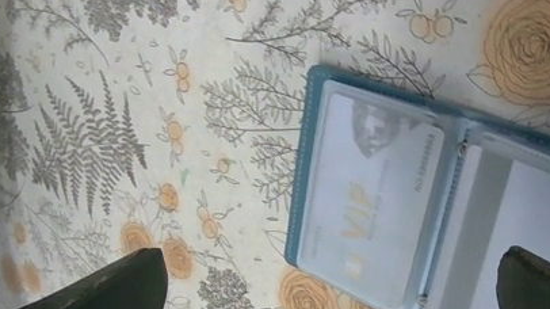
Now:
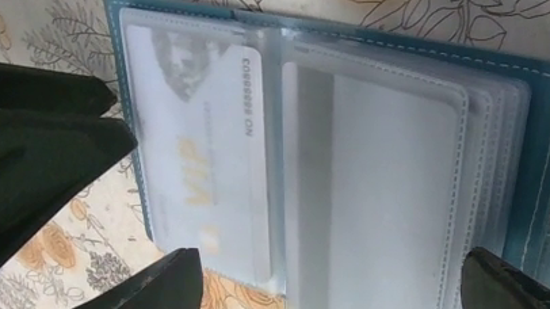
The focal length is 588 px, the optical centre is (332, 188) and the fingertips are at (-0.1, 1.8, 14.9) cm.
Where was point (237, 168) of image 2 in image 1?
[399, 214]
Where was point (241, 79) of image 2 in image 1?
[423, 149]
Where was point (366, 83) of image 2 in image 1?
[539, 170]
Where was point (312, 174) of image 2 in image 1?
[474, 228]
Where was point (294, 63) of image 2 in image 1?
[480, 146]
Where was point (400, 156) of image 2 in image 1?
out of view
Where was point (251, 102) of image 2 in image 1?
[426, 166]
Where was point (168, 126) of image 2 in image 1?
[345, 174]
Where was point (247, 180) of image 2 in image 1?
[404, 224]
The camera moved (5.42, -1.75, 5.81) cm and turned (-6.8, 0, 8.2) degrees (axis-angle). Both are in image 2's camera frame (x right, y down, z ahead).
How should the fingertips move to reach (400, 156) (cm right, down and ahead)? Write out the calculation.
Match in image 1: out of view, so can't triangulate
Depth by eye ≈ 14.7 cm
Right of the camera = (x - centre x) * depth / focal length = (400 - 332) * 14.7 / 588 = 1.7 cm
Down from the camera = (y - centre y) * depth / focal length = (156 - 188) * 14.7 / 588 = -0.8 cm
From the fingertips = (right, down, depth) - fingertips = (1.7, -0.8, 14.7) - (-0.1, 1.8, 14.9) = (1.8, -2.6, -0.2) cm
If I closed now, would that point be between the fingertips? no
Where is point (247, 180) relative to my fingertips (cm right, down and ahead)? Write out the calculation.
Match in image 1: (404, 224)
Lens distortion: small
With the camera's turn undone = (404, 224) rotated by (6.8, 0, -8.2) degrees = (403, 144)
Shift in x = 403 - 247 = 156 px
Pixels from centre = 403 - 332 = 71 px
Depth = (focal length * move right - pixels from centre * move ahead) / shift = (588 * 5.42 - 71 * 5.81) / 156 = (3186.96 - 412.51) / 156 = 2774.45 / 156 = 17.8 cm
Right of the camera = (x - centre x) * depth / focal length = (247 - 332) * 17.8 / 588 = -2.6 cm
Down from the camera = (y - centre y) * depth / focal length = (180 - 188) * 17.8 / 588 = -0.2 cm
From the fingertips = (right, down, depth) - fingertips = (-2.6, -0.2, 17.8) - (-0.1, 1.8, 14.9) = (-2.5, -2.0, 2.9) cm
If I closed now, would that point be between the fingertips? no
